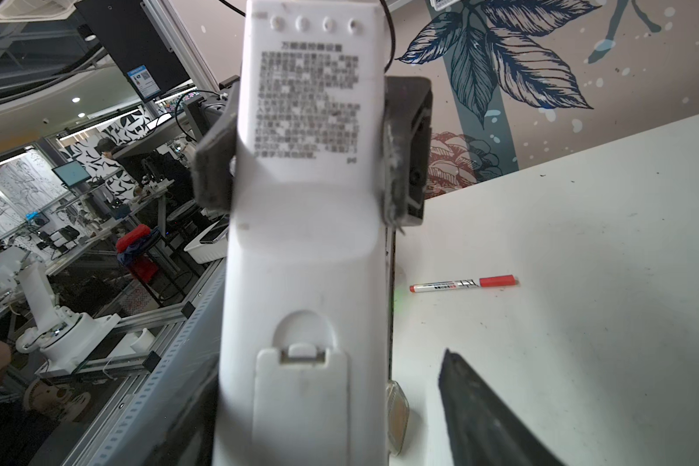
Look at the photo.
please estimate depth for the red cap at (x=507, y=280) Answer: approximately 38.9 centimeters
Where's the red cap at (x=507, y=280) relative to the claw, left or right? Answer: right
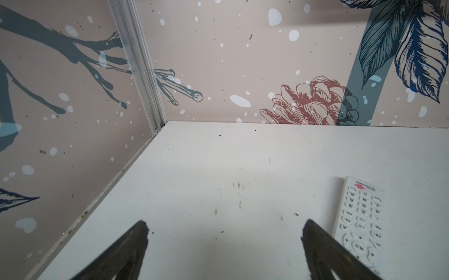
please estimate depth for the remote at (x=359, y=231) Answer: approximately 19.9 centimeters
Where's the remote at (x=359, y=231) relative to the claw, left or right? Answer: right
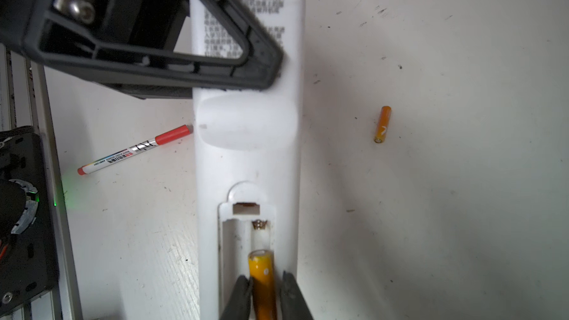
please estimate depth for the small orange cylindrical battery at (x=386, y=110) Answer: approximately 25.0 centimeters
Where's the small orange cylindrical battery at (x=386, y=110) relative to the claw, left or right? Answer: right
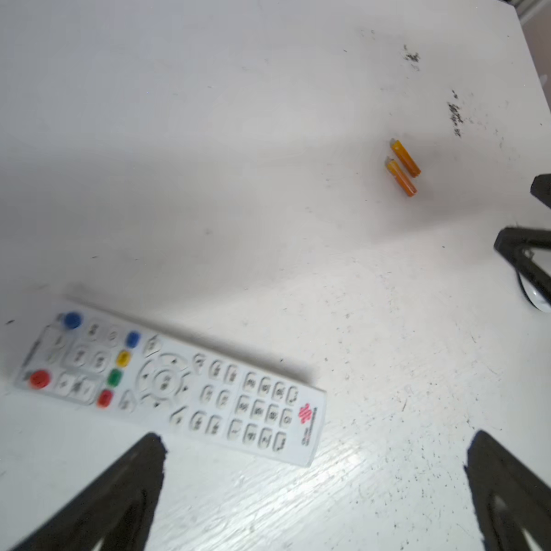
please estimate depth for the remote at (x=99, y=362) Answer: approximately 17.6 centimeters
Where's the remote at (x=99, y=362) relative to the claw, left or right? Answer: left
